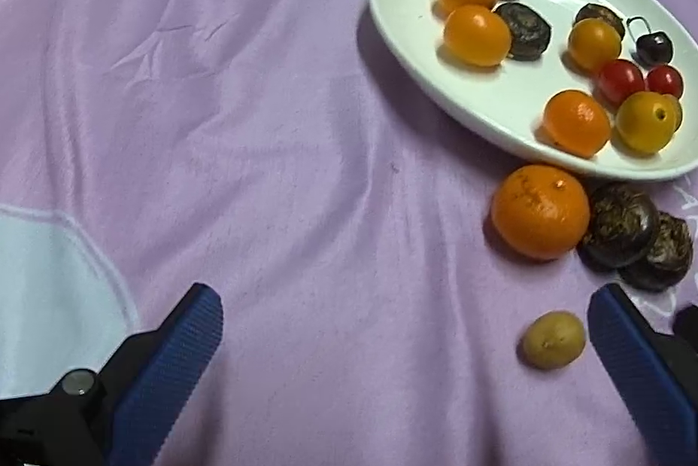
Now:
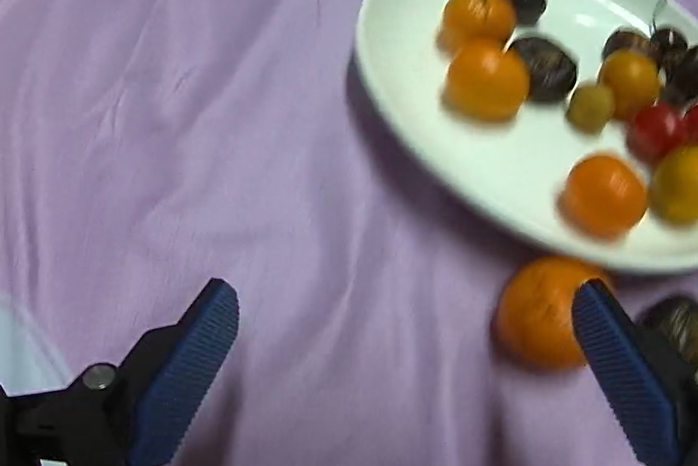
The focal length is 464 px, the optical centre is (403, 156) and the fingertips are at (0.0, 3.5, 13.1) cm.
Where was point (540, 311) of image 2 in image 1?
[525, 200]
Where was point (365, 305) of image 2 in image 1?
[381, 203]
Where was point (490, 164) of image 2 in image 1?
[481, 96]
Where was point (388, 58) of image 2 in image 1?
[395, 13]
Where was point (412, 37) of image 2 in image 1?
out of view
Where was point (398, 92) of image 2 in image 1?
[404, 39]
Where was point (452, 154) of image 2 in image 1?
[451, 86]
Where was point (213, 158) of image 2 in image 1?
[246, 91]
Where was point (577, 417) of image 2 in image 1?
[563, 303]
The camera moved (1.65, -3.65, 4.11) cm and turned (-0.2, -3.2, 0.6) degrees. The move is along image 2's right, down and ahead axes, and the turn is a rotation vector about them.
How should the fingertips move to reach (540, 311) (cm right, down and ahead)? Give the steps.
Match in image 1: (525, 200)
Lens distortion: too large to triangulate
Estimated depth ≈ 14.9 cm
Right of the camera ≈ 4.7 cm
Down from the camera ≈ 5.4 cm
From the fingertips = (right, down, depth) - fingertips = (4.7, 5.4, 14.9) - (0.0, 3.5, 13.1) = (4.7, 1.9, 1.8) cm
Between the fingers? no
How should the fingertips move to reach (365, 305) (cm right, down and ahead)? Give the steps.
Match in image 1: (381, 203)
Lens distortion: small
With the camera's turn undone = (381, 203) rotated by (0.2, 3.2, -0.6) degrees = (407, 201)
Parallax in y = 201 - 305 = -104 px
Pixels from centre = 201 - 156 = 45 px
Depth = (focal length · move down - pixels from centre · move ahead) / parallax = (464 · (-3.65) - 45 · 4.11) / (-104) = (-1693.6 - 184.95) / (-104) = -1878.55 / (-104) = 18.1 cm
Right of the camera ≈ -1.5 cm
Down from the camera ≈ 6.1 cm
From the fingertips = (right, down, depth) - fingertips = (-1.5, 6.1, 18.1) - (0.0, 3.5, 13.1) = (-1.5, 2.6, 5.0) cm
Between the fingers? no
